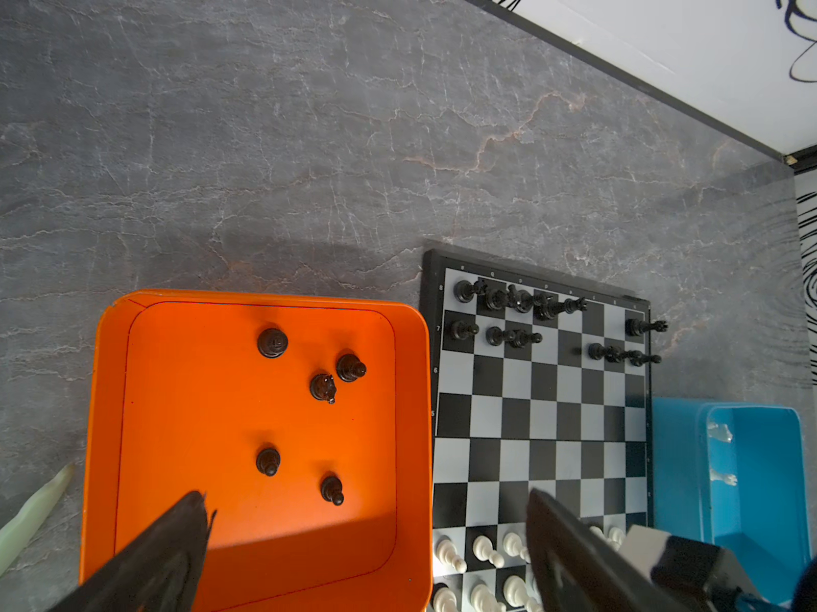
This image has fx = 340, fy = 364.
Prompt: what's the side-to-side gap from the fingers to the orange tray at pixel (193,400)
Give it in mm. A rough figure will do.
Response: left: 112

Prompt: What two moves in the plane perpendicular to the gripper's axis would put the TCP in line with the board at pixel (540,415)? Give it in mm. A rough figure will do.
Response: right: 157, down: 129

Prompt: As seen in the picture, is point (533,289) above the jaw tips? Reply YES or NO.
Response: YES

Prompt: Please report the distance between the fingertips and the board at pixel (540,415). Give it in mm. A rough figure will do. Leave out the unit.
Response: 268

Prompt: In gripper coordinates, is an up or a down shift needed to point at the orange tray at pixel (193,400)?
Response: down

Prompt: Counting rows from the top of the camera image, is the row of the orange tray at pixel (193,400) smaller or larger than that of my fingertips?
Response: smaller

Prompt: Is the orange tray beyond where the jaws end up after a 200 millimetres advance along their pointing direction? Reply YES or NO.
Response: NO

